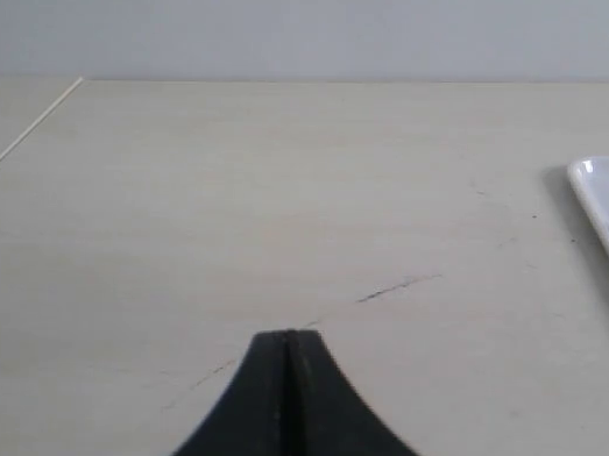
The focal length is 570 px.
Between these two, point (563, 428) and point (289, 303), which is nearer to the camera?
point (563, 428)

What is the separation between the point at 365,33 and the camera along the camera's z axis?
0.639m

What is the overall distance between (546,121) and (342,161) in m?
0.214

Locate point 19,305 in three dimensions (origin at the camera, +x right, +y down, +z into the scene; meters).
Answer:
(-0.188, 0.051, 0.374)

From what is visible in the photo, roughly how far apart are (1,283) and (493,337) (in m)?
0.325

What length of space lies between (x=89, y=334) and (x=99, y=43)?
0.440 metres

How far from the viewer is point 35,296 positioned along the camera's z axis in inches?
14.95

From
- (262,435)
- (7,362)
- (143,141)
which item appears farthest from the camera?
(143,141)

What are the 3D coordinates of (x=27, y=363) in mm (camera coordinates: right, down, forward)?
(-163, 80, 334)

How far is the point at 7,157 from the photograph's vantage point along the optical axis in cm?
53.4

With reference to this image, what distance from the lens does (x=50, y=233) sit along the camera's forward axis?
438mm

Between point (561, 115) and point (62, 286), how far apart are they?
1.605 ft

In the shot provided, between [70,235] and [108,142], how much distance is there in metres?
0.152

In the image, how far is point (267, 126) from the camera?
1.910 ft

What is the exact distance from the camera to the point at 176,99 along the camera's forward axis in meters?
0.640

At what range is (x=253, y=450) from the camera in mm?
74

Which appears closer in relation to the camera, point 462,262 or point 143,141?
point 462,262

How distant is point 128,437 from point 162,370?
44 mm

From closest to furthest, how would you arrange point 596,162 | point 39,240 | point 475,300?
point 475,300 < point 39,240 < point 596,162

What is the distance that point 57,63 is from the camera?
0.688m

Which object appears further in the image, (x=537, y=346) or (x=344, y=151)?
(x=344, y=151)

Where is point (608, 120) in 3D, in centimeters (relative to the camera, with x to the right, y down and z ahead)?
(29.4, -10.5, 57.4)

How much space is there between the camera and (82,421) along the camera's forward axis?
302mm
